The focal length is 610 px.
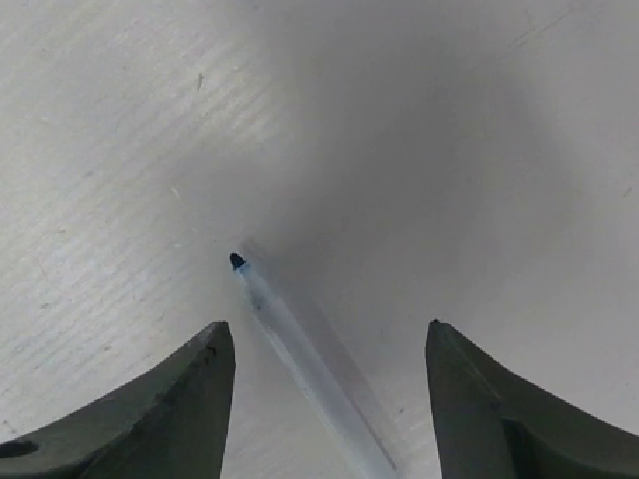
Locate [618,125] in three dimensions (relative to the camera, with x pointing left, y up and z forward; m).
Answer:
(-0.077, 0.029, 0.155)

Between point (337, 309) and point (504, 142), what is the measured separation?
62mm

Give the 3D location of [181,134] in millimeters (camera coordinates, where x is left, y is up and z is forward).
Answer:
(34, 26, 152)

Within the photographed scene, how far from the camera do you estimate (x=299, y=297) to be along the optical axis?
0.536 ft

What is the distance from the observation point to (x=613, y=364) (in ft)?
0.56

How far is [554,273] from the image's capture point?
6.46 inches

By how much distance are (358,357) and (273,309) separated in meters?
0.03

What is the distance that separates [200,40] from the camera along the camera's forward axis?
14.7 centimetres

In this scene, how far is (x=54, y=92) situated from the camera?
0.488 feet

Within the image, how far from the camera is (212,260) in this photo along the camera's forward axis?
160 millimetres

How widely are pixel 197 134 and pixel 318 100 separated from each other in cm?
3.1

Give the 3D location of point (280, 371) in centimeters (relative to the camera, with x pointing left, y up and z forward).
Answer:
(1.1, -3.7, 16.8)

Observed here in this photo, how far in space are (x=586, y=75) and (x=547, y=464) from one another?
0.385 ft

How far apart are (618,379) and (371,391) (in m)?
0.07

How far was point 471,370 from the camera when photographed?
106mm

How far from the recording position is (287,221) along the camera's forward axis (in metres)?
0.16

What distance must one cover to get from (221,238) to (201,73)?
4.1cm

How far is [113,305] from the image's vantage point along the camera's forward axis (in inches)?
6.37
